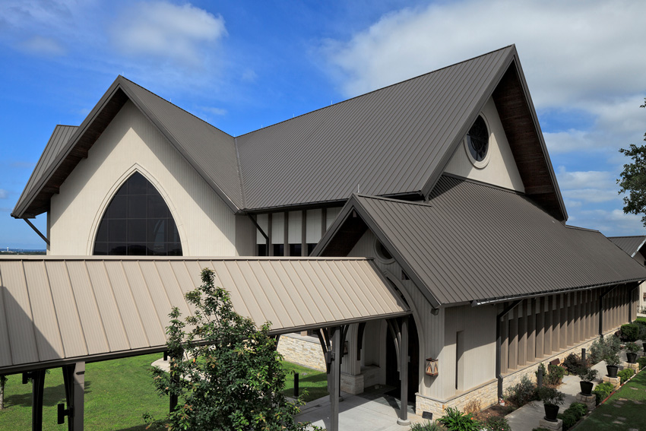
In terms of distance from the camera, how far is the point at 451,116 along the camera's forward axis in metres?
17.1

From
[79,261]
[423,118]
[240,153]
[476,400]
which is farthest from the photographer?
[240,153]

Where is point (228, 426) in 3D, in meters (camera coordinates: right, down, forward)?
(-1.31, 2.92, 6.25)

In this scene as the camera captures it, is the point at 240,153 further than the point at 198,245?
Yes

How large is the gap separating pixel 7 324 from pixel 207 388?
327 cm

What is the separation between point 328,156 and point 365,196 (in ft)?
25.4

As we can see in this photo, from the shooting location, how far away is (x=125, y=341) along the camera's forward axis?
7445 millimetres

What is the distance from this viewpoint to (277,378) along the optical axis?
6441 millimetres

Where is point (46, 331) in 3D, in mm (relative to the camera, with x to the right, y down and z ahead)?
(-4283, 1791, 6988)

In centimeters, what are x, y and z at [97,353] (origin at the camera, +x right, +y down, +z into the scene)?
(-355, 217, 710)

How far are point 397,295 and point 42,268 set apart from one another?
8.40m

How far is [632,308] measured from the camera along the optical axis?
29016mm

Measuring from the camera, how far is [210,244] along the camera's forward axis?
20578mm

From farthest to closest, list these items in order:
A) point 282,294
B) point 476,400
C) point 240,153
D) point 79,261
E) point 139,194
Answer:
point 240,153 > point 139,194 > point 476,400 > point 282,294 > point 79,261

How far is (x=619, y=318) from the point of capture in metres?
26.4

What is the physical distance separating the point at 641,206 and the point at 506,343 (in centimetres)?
3007

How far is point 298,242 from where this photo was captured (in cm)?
1931

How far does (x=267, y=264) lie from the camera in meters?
10.9

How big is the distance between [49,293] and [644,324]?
1190 inches

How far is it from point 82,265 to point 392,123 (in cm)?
1448

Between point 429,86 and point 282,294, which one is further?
point 429,86

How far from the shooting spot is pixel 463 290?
11656 mm
